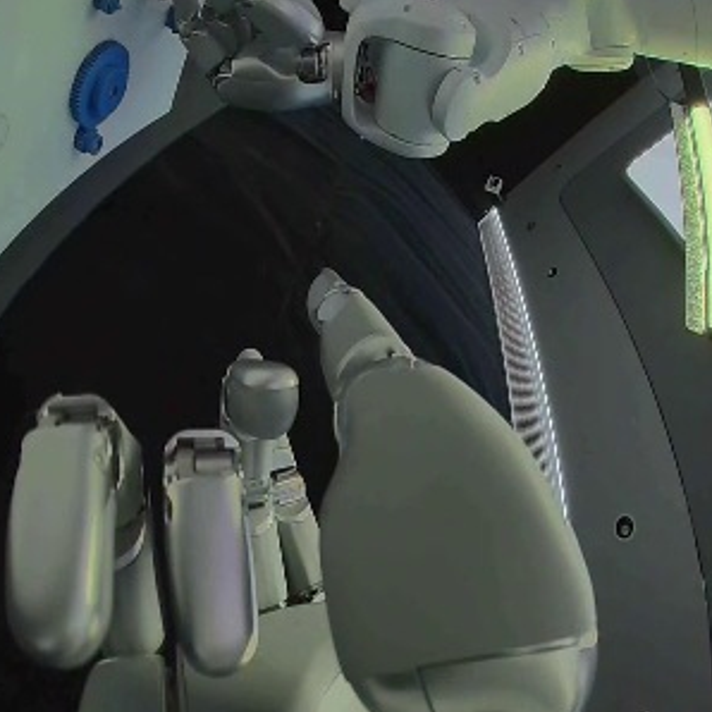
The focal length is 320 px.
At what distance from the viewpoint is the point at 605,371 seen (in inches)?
54.72

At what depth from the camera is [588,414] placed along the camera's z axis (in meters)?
1.382

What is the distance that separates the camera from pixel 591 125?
207.3cm

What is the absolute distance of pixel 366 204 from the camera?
1.540 m

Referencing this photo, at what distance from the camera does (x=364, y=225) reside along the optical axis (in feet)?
4.677

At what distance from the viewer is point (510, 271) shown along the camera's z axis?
2.316 m

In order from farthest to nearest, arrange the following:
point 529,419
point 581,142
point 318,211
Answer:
1. point 581,142
2. point 529,419
3. point 318,211

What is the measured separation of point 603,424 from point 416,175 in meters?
1.786

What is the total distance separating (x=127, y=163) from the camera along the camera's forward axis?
0.334 m

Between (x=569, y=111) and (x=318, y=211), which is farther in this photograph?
(x=569, y=111)

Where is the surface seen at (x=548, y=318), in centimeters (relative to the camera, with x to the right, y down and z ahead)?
(120.9, -21.7, 184.4)

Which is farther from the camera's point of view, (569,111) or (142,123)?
(569,111)

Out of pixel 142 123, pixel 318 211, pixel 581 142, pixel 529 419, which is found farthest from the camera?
pixel 581 142

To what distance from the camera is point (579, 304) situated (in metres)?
1.681

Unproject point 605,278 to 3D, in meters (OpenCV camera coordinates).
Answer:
(1.465, -0.413, 1.581)

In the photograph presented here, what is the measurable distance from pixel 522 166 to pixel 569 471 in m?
2.229

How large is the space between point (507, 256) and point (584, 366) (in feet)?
3.657

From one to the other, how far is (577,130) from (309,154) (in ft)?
7.773

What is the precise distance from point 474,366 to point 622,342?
2.695 feet

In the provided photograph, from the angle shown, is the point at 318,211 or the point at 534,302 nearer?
the point at 318,211

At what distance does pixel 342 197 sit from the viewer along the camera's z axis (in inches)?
55.42

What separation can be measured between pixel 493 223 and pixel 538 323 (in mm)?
1160

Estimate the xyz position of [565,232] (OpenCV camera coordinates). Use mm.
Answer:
(1462, -732, 1976)
